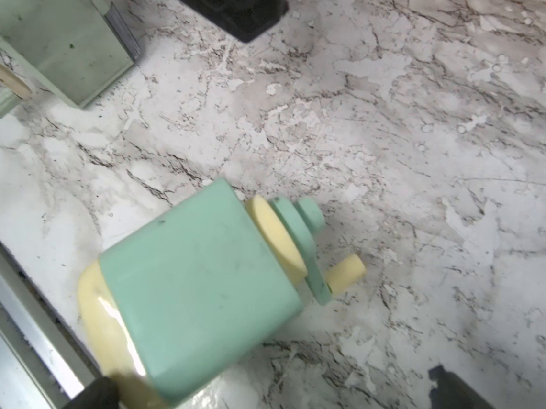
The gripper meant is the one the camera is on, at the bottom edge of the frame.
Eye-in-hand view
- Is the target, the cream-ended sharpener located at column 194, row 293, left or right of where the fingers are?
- Measured against the claw, the cream-ended sharpener lies left.
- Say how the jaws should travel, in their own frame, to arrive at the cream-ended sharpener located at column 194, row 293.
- Move 1.0 inches left, 0.9 inches up and 0.6 inches forward.
